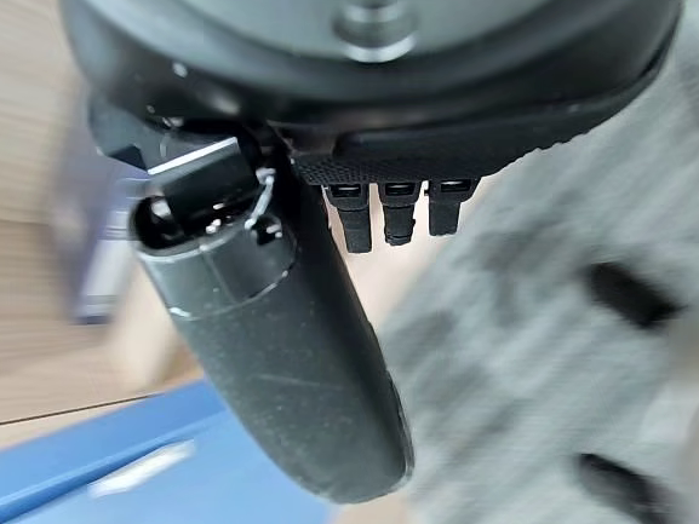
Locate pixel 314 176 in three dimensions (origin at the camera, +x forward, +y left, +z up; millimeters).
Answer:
(77, 7, 18)

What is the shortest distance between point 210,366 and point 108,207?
0.382 meters

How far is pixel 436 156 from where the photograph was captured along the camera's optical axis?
6.6 cm

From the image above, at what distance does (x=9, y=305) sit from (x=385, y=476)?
1.726 feet

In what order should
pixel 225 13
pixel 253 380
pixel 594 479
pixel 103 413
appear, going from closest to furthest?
1. pixel 225 13
2. pixel 253 380
3. pixel 103 413
4. pixel 594 479

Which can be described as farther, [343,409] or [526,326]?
[526,326]

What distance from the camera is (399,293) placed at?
626 millimetres

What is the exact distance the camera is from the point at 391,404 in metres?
0.077

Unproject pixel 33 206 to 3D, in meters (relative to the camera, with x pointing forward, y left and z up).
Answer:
(0.522, 0.439, 0.077)

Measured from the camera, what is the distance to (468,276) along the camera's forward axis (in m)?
0.615

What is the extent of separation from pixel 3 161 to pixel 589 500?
0.898m

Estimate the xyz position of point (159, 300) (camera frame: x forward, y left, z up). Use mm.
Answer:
(384, 197, -41)

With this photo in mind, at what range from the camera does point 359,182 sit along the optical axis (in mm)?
81

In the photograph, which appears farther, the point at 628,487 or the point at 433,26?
the point at 628,487

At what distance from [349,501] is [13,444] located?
15.44 inches

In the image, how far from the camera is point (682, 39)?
1.527 feet

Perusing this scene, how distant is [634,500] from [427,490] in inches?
12.81

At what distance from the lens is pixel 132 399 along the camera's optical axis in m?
0.409

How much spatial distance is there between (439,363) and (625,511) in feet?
1.013

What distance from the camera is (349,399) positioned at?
0.068 m

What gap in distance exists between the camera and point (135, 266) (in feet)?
1.355

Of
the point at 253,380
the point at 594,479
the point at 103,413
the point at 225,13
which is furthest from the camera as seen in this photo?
the point at 594,479

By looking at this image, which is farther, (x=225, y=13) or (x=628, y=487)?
(x=628, y=487)
